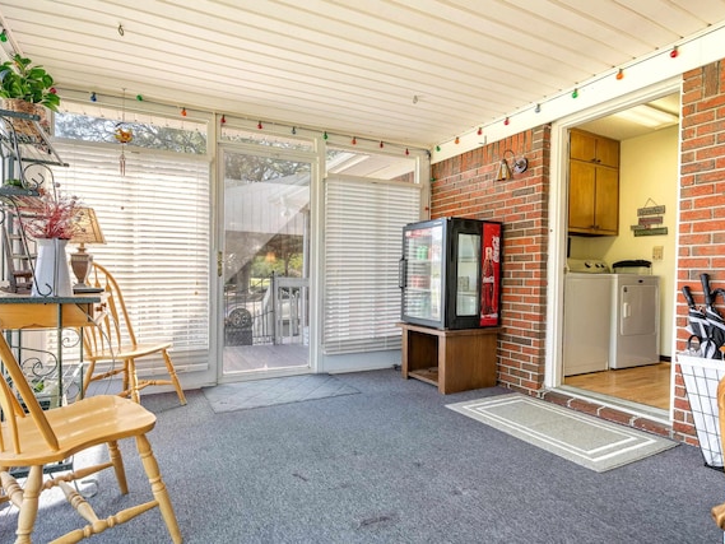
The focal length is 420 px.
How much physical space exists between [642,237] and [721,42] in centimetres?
269

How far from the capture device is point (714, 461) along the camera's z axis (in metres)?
2.19

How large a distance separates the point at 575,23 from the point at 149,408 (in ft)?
12.0

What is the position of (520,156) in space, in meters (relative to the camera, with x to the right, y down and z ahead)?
(1.32, -0.97, 3.56)

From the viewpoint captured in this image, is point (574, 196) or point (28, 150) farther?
point (574, 196)

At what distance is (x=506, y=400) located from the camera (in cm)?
327

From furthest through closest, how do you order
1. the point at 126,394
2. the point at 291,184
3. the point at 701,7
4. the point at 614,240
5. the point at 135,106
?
the point at 614,240, the point at 291,184, the point at 135,106, the point at 126,394, the point at 701,7

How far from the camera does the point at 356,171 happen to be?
435 centimetres

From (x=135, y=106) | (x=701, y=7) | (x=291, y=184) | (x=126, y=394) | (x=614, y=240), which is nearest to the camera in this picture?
(x=701, y=7)

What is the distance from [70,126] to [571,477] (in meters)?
3.97

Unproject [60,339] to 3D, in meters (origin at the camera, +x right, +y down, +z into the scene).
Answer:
(-1.22, 0.27, 1.65)

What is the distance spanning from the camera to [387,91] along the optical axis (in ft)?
10.5

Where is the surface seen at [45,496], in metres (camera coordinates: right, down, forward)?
(-1.38, 0.98, 1.78)

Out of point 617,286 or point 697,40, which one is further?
point 617,286

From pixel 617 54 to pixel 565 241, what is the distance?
1332 mm

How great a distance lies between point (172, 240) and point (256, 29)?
1.74m

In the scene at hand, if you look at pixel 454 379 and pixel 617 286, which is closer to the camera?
pixel 454 379

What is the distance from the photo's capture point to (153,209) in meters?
3.27

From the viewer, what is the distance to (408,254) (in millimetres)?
4075

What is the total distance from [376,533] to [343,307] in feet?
8.56

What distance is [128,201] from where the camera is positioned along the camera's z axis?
3172 mm

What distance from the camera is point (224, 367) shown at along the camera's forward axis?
3.66 m

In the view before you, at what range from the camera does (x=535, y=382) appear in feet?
11.2
